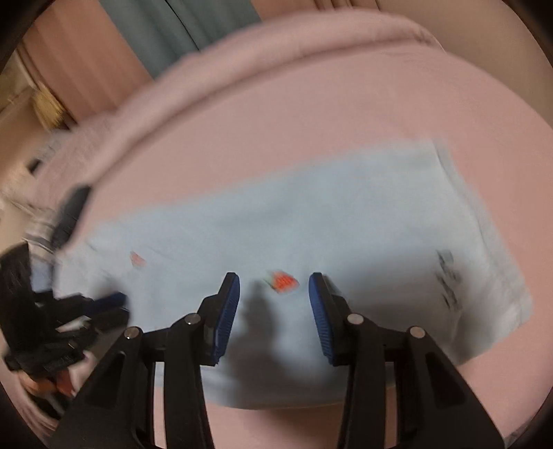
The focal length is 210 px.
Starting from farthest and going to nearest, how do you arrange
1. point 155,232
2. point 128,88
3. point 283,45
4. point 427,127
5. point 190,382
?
point 128,88 → point 283,45 → point 155,232 → point 427,127 → point 190,382

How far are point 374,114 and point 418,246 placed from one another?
0.146 meters

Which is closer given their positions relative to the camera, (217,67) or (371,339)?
(371,339)

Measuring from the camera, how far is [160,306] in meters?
0.162

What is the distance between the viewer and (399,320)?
107 mm

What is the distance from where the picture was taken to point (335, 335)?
2.89 inches

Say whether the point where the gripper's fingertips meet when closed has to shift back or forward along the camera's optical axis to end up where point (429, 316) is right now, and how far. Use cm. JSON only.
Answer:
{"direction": "back", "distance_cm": 2.9}

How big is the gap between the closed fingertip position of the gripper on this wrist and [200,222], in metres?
0.105

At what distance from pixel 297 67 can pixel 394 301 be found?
43.8 cm

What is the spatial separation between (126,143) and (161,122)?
0.142m

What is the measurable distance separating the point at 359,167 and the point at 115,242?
0.321 meters

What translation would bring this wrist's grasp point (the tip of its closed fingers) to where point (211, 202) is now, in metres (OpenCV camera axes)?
(-0.066, -0.060, 0.068)

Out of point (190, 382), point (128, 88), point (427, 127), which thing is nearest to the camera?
point (190, 382)

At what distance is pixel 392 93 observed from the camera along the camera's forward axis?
19.8 cm

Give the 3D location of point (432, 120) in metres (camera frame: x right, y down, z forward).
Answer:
(0.161, -0.112, 0.157)

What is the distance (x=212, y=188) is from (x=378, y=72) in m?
0.304

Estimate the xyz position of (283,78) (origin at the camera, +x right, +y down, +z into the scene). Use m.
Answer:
(0.009, -0.282, 0.329)

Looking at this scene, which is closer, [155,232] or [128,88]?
[155,232]

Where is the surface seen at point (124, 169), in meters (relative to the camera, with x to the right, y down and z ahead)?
(-0.388, -0.146, 0.419)

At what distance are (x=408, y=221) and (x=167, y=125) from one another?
1.834 ft

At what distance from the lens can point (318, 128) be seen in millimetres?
201

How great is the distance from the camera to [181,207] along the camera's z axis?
0.685 feet

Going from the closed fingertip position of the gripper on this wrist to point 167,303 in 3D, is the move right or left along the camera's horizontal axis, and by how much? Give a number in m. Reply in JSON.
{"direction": "left", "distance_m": 0.100}

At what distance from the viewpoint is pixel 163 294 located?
6.60 inches

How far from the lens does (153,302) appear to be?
6.50 inches

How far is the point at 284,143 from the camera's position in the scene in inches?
8.14

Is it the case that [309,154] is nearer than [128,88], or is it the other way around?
[309,154]
